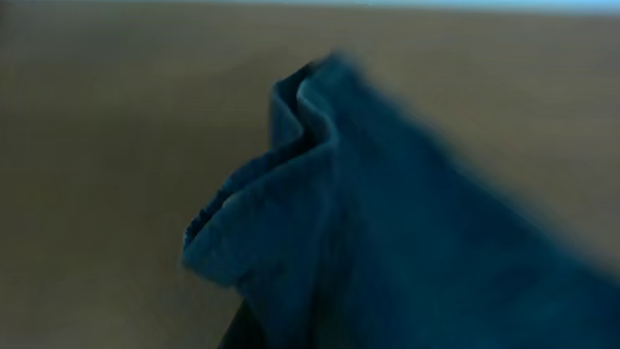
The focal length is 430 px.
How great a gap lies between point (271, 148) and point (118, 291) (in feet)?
0.461

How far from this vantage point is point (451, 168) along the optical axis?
0.962ft

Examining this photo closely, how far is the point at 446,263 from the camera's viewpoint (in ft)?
0.858

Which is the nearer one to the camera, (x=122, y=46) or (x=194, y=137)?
(x=194, y=137)

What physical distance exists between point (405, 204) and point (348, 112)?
0.082m

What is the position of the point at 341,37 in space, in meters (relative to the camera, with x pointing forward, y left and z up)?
(0.353, -0.026, 0.115)

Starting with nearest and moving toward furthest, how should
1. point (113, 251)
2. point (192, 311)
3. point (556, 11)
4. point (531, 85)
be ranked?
point (192, 311) < point (113, 251) < point (531, 85) < point (556, 11)

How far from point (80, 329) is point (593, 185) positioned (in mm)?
343

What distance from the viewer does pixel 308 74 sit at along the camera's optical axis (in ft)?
1.106

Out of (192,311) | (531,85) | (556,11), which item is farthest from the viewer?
(556,11)

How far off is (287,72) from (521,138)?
0.584ft

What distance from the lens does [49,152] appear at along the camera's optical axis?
12.84 inches

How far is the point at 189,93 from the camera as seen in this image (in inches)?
13.40

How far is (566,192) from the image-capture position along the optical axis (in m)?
0.285

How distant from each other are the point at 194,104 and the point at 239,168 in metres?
0.076

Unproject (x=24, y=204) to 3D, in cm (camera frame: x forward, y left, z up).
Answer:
(30.8, 21.6, -2.2)

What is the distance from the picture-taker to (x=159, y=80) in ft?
1.142

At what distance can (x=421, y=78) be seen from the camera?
33.0cm

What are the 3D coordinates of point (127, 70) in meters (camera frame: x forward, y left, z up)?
(0.356, 0.158, 0.090)

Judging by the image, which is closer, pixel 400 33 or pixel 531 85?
pixel 531 85

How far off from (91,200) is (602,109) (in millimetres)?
373

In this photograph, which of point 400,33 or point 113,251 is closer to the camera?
point 113,251

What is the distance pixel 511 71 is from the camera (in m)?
0.327
